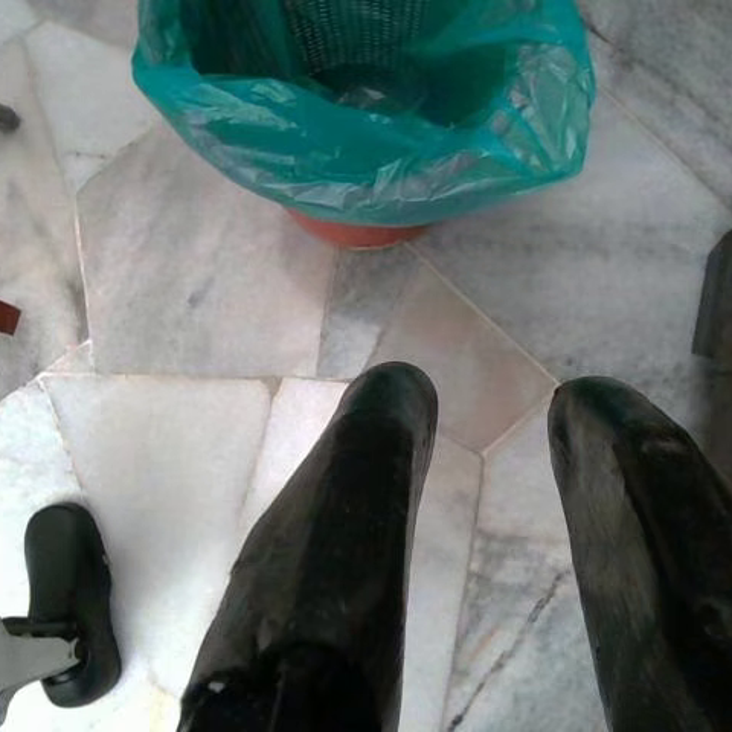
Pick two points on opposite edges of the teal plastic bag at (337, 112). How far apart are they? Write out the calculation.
Actual span ≈ 27.3 cm
Opposite edges: (162, 112), (587, 112)
Span in the image = 587 - 162 = 425 px
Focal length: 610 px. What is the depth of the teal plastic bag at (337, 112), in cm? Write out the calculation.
Distance from the camera = focal length * actual span / span in the image = 610 * 27.3 / 425 = 39.2 cm
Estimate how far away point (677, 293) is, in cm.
69.9
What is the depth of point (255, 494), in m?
0.639
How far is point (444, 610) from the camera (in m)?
0.653
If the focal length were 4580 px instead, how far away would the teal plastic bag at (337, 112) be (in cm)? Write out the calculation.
Distance from the camera = focal length * actual span / span in the image = 4580 * 27.3 / 425 = 294.2 cm
